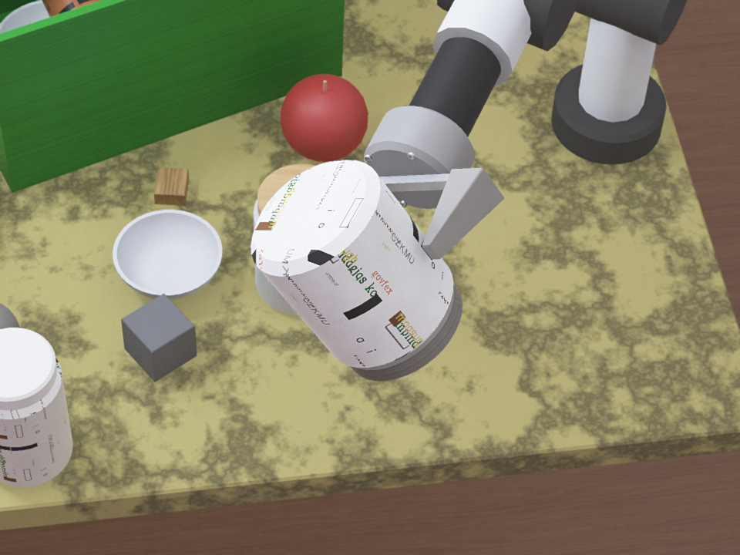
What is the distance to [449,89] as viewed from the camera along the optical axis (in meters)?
1.23

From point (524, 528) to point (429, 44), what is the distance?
0.67 metres

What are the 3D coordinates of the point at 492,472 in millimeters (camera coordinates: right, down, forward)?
(92, 146, 1493)

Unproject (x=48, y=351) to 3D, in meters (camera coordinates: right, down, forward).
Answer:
(-0.223, 0.052, 1.381)

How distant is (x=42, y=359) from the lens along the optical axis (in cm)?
137.7

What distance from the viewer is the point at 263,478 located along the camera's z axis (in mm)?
1458

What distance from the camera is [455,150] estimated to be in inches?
47.36

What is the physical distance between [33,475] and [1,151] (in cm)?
29.5

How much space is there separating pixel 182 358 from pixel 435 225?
1.331 ft

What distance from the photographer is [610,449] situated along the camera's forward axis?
1491 mm

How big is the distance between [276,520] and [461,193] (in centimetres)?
108.6

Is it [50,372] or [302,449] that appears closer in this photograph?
[50,372]

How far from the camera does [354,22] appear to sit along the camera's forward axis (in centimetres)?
174.6

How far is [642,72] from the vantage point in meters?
1.60

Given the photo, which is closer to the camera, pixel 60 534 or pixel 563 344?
pixel 563 344

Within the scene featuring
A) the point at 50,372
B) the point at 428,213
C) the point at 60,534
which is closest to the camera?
the point at 50,372

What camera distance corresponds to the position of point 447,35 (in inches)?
49.57
